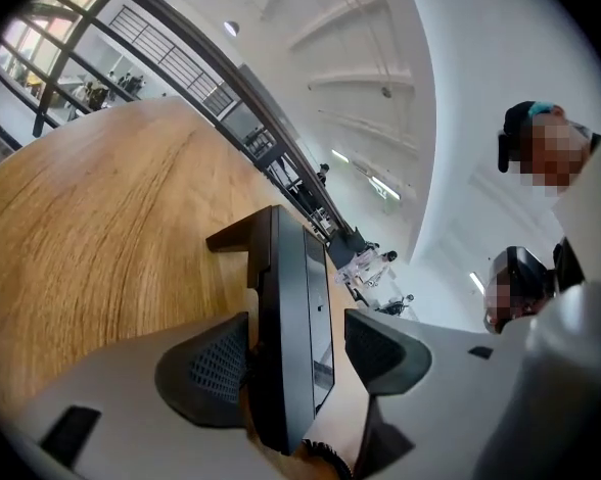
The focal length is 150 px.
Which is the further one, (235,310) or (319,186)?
(319,186)

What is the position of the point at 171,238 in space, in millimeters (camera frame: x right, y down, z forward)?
(-120, -1, 119)

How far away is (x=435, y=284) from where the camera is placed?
3.379 m

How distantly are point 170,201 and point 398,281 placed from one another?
4.911m

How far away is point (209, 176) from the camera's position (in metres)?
0.246

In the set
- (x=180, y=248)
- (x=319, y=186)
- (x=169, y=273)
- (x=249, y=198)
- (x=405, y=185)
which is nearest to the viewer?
(x=169, y=273)

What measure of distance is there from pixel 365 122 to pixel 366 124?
0.061 metres

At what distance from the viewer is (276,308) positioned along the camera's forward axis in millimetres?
91

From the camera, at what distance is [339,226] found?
141.7 cm

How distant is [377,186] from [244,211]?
15.588 feet

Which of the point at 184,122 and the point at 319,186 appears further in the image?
the point at 319,186

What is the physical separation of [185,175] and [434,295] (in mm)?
5201

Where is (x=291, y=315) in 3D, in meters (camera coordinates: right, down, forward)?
(-0.006, 0.051, 0.099)

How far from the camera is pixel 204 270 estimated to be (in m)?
0.136

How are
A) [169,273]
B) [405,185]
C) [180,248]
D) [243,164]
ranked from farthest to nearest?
[405,185]
[243,164]
[180,248]
[169,273]

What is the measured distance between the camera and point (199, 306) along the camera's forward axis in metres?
0.109

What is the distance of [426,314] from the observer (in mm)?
3279

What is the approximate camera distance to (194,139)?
0.271m

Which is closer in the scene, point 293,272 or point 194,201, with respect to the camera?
point 293,272

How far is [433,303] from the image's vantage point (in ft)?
10.701

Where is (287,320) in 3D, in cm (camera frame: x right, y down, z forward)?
(-0.8, 5.2, 9.3)

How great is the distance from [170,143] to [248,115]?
20.798ft

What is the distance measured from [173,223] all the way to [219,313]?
10.0cm
